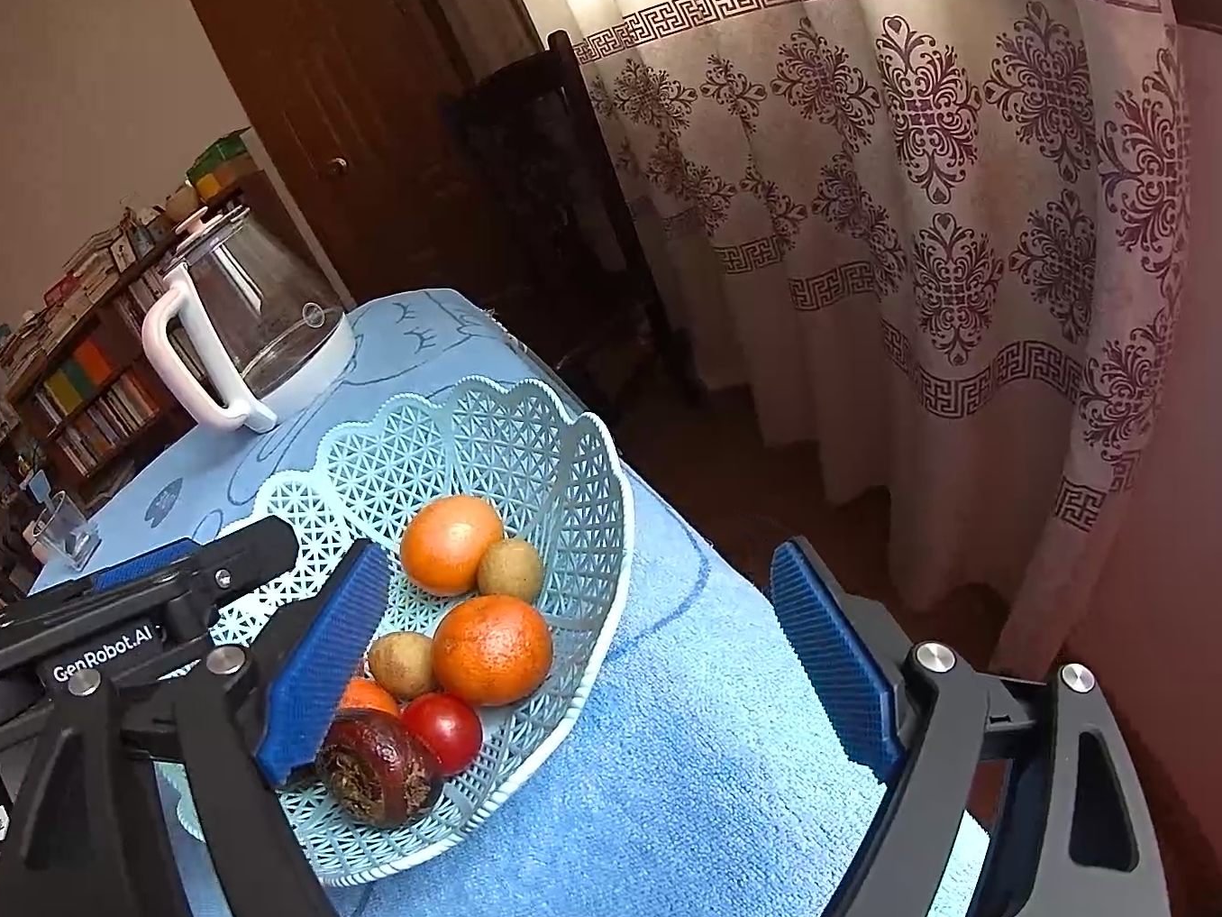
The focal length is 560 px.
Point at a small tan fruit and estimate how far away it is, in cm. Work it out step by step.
Pixel: (508, 570)
Edge pixels: (480, 561), (543, 574)
Size in the image = √((543 − 480)² + (574 − 561)²) = 64 px
Real size ≈ 2.3 cm
Depth = focal length × real size / size in the image = 560 × 2.3 / 64 = 20.1 cm
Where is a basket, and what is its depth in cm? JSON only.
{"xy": [548, 468], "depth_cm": 21.3}
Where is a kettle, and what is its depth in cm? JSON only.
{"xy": [268, 330], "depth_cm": 43.3}
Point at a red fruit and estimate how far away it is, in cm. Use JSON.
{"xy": [438, 720], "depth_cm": 14.5}
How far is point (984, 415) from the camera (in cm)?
44.8
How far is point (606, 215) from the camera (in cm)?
117.3
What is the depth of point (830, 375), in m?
0.739
